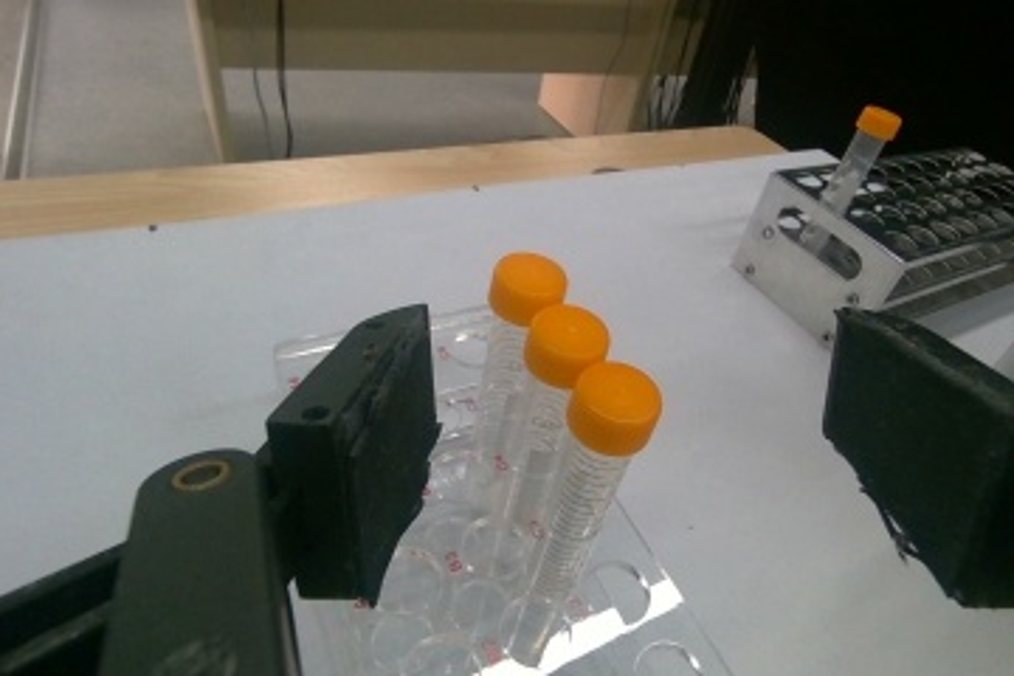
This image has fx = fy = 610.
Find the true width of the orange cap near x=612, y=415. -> roughly 19 mm
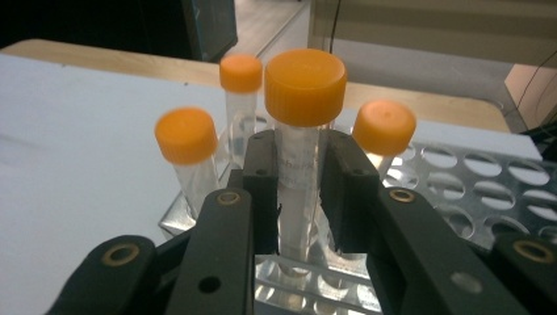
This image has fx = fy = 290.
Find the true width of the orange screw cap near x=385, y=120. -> roughly 20 mm
